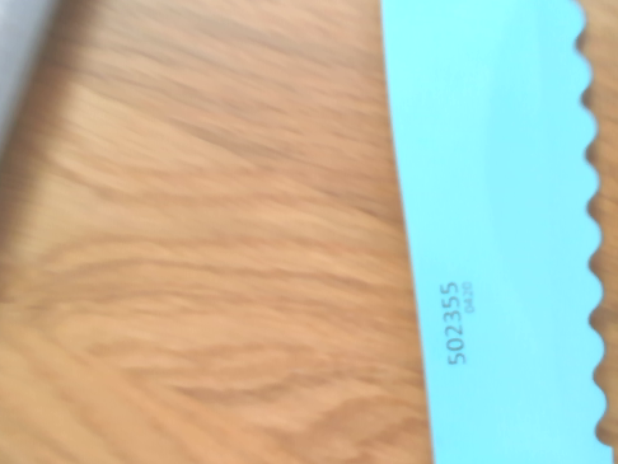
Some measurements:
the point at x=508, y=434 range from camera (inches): 5.7
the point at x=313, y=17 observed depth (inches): 6.1
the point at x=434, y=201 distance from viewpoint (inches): 5.7
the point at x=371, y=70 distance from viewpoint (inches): 6.1
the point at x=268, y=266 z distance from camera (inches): 6.2
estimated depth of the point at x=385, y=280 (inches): 6.2
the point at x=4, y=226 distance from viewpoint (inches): 6.3
